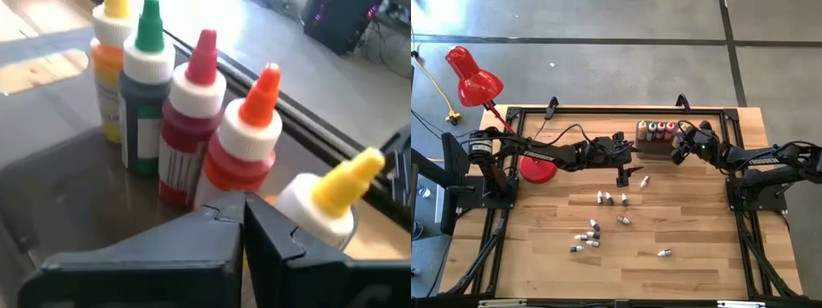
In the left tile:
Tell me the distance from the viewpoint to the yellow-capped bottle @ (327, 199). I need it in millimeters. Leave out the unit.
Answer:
93
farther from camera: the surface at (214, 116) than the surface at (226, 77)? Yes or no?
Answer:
no
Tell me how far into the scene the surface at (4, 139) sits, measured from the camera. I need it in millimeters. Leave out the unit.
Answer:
216
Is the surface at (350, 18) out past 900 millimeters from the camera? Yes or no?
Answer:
yes
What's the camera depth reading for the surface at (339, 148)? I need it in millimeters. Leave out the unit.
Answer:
252
